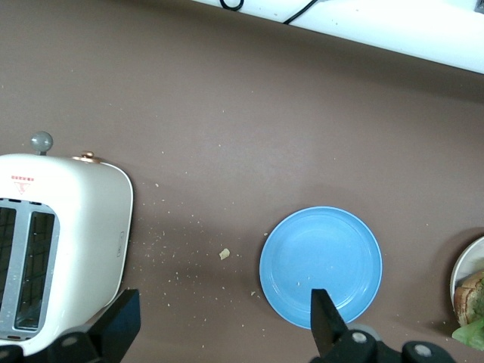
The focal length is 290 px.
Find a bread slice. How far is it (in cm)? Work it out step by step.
Position in the image: (470, 294)
Endpoints: (468, 277), (468, 323)
Apparent span = 323 - 277 = 46 px
Physical span ≈ 7.1 cm
Distance from the camera = focal length * physical span / apparent span = 290 * 7.1 / 46 = 44.8 cm
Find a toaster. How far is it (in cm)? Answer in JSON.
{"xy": [66, 207], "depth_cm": 31.3}
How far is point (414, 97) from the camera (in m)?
0.497
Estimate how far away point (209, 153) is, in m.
0.483
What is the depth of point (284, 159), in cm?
48.8
